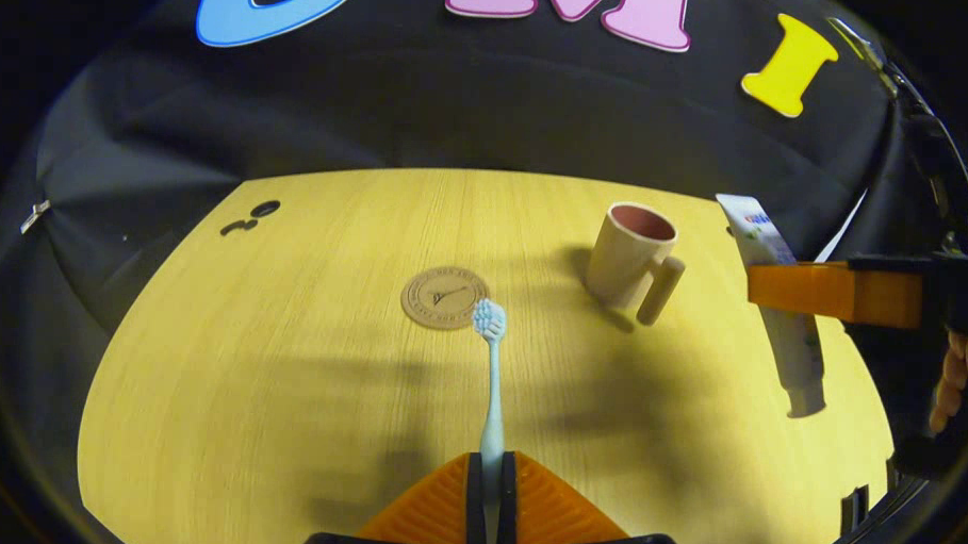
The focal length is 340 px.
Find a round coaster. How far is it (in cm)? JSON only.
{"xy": [446, 299], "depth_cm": 33.8}
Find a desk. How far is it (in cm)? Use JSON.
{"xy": [240, 398], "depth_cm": 22.7}
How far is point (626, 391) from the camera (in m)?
0.276
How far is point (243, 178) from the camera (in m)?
0.468
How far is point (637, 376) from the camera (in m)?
0.287
